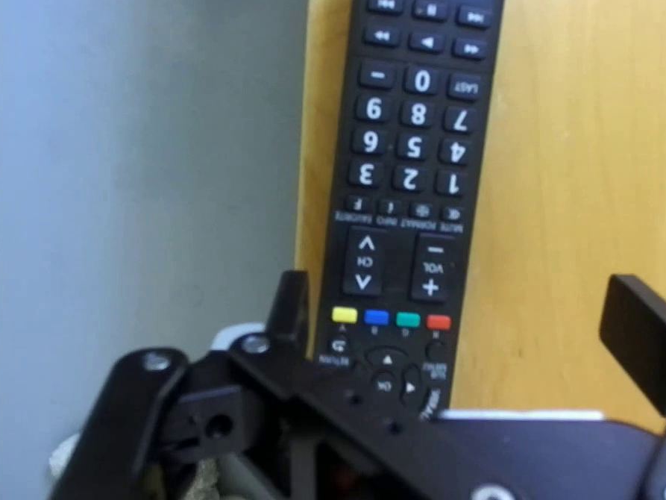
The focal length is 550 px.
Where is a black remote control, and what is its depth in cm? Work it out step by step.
Location: (426, 6)
Edge pixels: (334, 172), (476, 191)
Size in pixels = sqrt((476 - 334)**2 + (191 - 172)**2) = 143 px
Real size ~ 4.7 cm
Distance = focal length * real size / size in pixels = 550 * 4.7 / 143 = 18.1 cm
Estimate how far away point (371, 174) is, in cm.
17.5
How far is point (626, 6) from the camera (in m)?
0.206
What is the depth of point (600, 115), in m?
0.209
